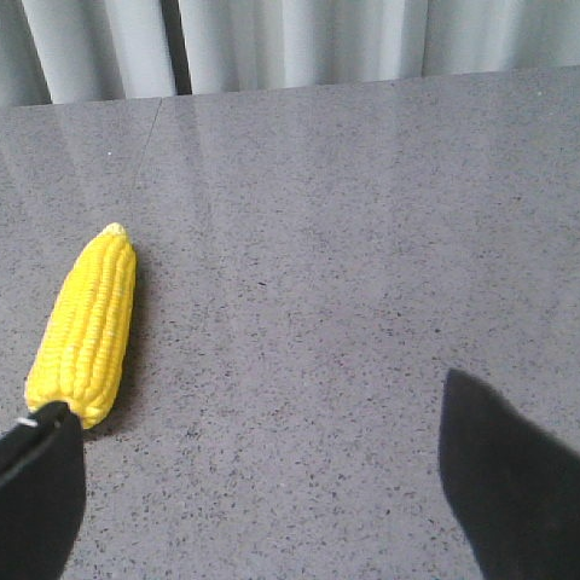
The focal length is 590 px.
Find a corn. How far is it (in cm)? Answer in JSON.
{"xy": [79, 363], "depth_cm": 32.8}
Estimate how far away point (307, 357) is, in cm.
37.9
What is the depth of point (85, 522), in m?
0.30
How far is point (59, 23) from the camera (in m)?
0.69
